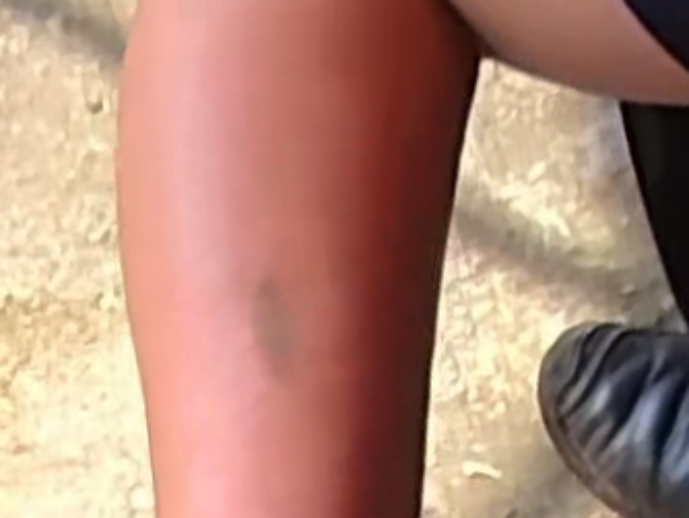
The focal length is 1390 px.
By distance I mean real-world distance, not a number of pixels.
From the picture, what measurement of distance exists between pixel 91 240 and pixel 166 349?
43.4 cm

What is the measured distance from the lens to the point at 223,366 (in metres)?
0.28

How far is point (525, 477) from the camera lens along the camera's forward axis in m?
0.68

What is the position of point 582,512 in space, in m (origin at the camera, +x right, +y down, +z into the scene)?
(0.113, 0.122, 0.670)

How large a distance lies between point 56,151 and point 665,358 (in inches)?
12.76

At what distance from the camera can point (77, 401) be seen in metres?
0.68

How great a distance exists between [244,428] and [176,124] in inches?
2.88

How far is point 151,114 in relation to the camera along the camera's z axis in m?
0.31

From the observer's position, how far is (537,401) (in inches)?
27.10

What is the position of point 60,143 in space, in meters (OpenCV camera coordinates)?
(-0.150, -0.061, 0.727)

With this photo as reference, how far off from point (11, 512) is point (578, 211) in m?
0.33

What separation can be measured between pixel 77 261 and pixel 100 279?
0.052 ft

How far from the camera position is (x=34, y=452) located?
2.177ft

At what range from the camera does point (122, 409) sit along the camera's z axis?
0.68 metres

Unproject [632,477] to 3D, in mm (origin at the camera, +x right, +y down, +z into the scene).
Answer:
(133, 102, 653)

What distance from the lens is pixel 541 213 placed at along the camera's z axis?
734 millimetres

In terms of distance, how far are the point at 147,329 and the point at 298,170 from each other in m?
0.05

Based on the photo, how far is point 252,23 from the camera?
311 millimetres
